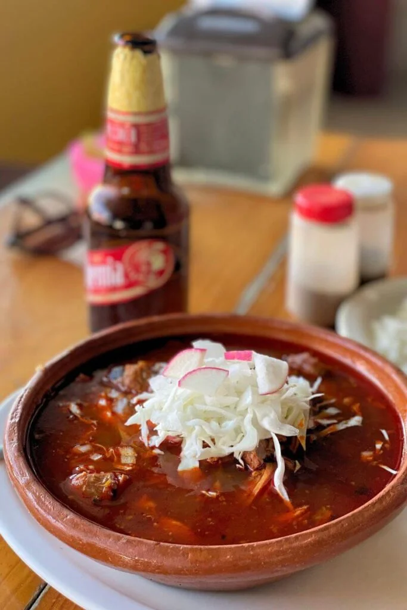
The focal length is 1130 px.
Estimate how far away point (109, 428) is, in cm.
66.9
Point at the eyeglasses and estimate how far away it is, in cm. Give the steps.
Position in the image: (44, 224)
Edge pixels: (10, 231), (81, 217)
Size in pixels = sqrt((81 - 10)**2 + (231 - 217)**2) = 72 px
Real size ~ 6.3 cm
Depth = focal length * real size / size in pixels = 1130 * 6.3 / 72 = 98.9 cm
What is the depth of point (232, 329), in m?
0.73
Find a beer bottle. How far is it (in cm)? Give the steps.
Position in the image: (136, 199)
Edge pixels: (133, 318), (138, 35)
Size in pixels = sqrt((138 - 133)**2 + (318 - 35)**2) = 283 px
Real size ~ 19.3 cm
Depth = focal length * real size / size in pixels = 1130 * 19.3 / 283 = 77.1 cm
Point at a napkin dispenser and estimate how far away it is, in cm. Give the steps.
Position in the image: (244, 95)
Edge pixels: (240, 11), (249, 188)
Size in pixels = sqrt((249 - 240)**2 + (188 - 11)**2) = 177 px
Real size ~ 17.2 cm
Depth = focal length * real size / size in pixels = 1130 * 17.2 / 177 = 109.8 cm
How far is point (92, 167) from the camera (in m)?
1.02
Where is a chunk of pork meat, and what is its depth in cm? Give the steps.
Position in the image: (99, 484)
Edge pixels: (71, 484), (127, 484)
Size in pixels = 127 - 71 = 56 px
Real size ~ 3.2 cm
Depth = focal length * real size / size in pixels = 1130 * 3.2 / 56 = 64.6 cm
